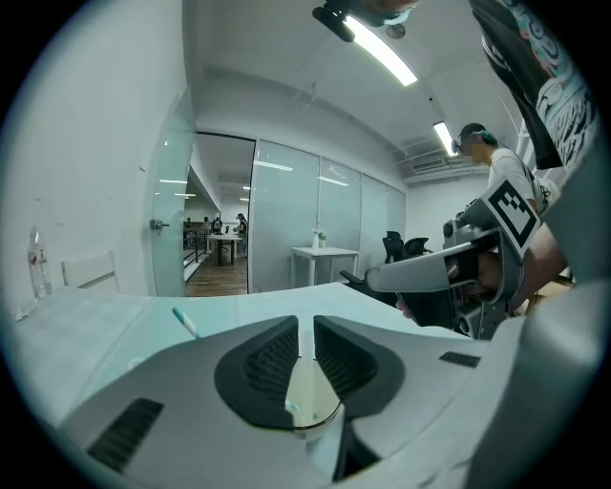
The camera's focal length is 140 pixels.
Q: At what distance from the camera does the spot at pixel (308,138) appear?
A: 211.6 centimeters.
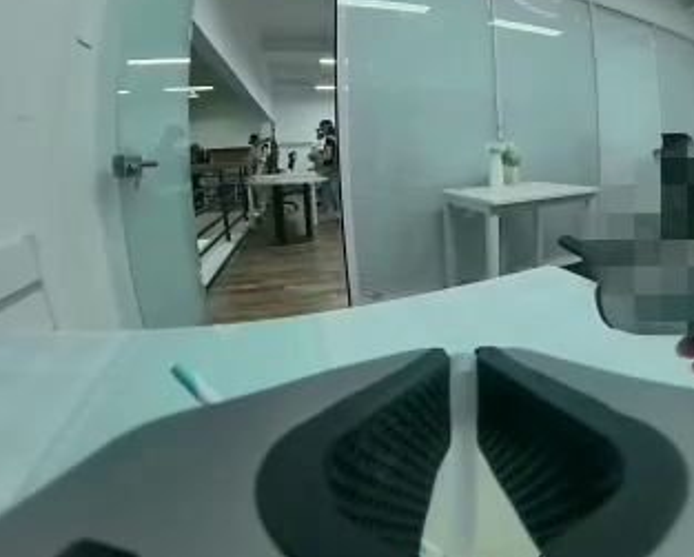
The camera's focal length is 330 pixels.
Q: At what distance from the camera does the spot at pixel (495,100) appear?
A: 183.3 centimeters.
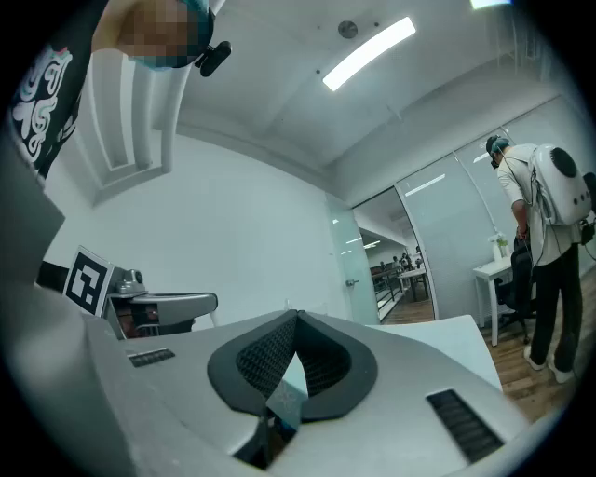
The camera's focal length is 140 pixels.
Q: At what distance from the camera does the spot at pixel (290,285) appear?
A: 120.3 centimeters.
